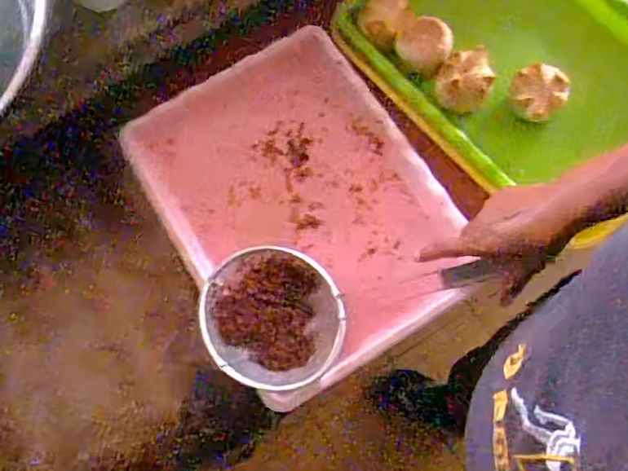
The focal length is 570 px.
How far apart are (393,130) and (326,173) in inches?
3.55

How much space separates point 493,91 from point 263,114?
0.861 ft

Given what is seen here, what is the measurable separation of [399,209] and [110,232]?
321 mm

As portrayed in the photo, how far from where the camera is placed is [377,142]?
659 millimetres

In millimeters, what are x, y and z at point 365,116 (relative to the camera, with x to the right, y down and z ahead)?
(60, -138, 665)

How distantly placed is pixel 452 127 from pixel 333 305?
0.775 feet

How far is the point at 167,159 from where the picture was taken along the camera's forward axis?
66.3 centimetres

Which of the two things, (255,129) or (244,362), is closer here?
(244,362)

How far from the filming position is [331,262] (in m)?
0.630

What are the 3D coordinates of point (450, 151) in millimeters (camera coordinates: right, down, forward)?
(152, -93, 638)

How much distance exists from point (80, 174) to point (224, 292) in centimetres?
20.6

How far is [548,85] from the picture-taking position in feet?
2.037

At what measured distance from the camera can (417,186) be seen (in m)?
0.634

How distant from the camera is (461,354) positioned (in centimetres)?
58.6

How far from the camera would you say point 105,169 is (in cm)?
63.4

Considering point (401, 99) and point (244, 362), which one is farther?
point (401, 99)

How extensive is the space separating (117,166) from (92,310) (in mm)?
163

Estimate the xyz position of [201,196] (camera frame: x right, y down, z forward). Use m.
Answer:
(-0.129, -0.045, 0.661)

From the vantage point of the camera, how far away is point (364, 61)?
2.194 ft

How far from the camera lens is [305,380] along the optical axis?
22.33 inches

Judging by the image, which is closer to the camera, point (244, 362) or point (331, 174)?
point (244, 362)
